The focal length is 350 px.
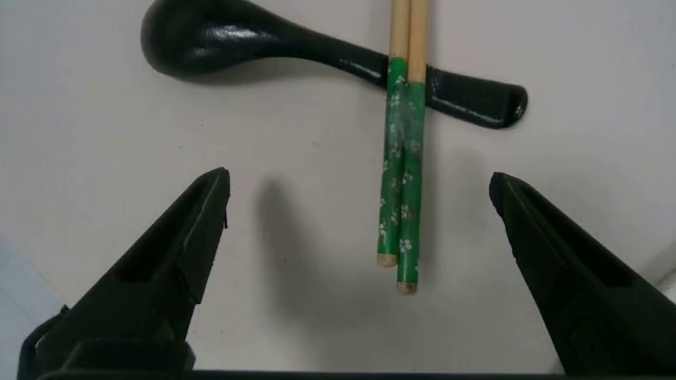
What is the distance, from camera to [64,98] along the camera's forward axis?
0.187 m

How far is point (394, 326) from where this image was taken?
0.551 ft

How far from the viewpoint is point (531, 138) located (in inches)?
7.33

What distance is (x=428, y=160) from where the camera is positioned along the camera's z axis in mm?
183

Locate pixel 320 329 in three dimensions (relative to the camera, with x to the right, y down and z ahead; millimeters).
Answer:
(-8, 68, 167)

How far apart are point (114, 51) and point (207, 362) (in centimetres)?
17.3

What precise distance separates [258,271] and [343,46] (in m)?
0.118

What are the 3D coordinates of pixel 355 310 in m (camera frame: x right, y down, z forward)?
(0.009, 0.060, 0.169)

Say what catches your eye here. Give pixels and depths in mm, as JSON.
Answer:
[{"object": "black spoon", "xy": [243, 48], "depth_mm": 167}]

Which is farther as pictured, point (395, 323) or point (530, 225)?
point (395, 323)

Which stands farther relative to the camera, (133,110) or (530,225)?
(133,110)

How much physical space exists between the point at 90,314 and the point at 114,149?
143mm

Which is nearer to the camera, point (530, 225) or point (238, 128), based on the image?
point (530, 225)

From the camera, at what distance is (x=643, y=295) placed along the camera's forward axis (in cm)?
7.3

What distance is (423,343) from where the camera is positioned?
0.547 ft

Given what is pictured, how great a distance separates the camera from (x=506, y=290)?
0.172 meters

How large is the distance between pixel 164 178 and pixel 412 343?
0.149 meters

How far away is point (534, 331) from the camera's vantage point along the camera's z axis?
168 mm
